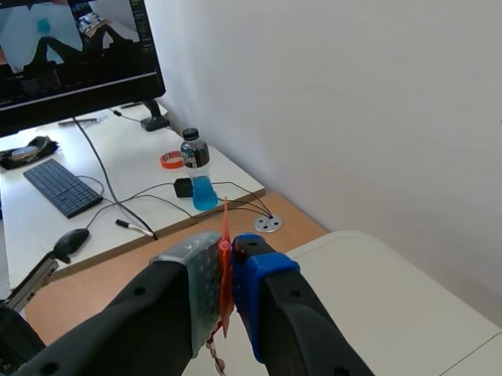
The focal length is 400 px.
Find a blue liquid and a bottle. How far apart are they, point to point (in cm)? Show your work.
Blue liquid: at (204, 198), depth ≈ 108.7 cm
Bottle: at (195, 153), depth ≈ 98.3 cm
Offset across the image ≈ 10.3 cm
Depth offset = 108.7 − 98.3 = 10.4 cm
Distance = √(offset across the image² + depth offset²) = √(10.3² + 10.4²) = 14.6 cm
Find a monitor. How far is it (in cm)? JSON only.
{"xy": [25, 64], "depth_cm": 114.0}
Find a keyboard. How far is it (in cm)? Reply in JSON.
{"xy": [65, 191], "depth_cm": 121.5}
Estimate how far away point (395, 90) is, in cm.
63.7
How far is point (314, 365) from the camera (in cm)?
6.7
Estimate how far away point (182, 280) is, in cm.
10.0
